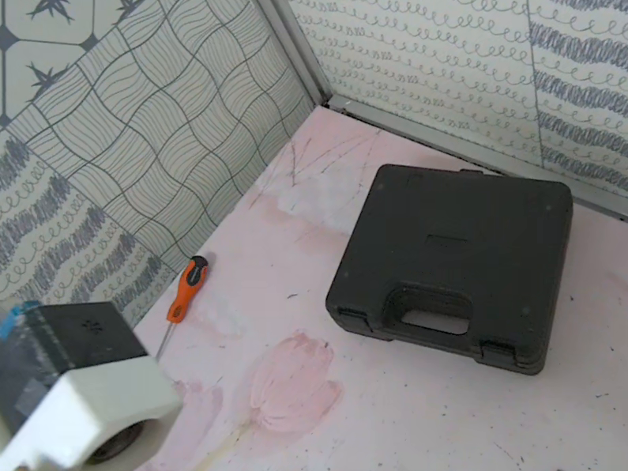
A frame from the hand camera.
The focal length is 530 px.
What's the distance from my viewpoint to the black case at pixel column 450, row 264?
about 52.8cm
What's the distance from my viewpoint to the spot at column 435, row 249?
about 54.5cm
What's the distance from my viewpoint to the spot at column 461, row 31?
about 55.0cm
What's the distance from my viewpoint to the spot at column 376, row 319?
about 54.2cm
What's the distance from my viewpoint to the spot at column 543, row 100?
about 53.7cm
What's the distance from my viewpoint to the spot at column 430, row 256?
about 54.3cm
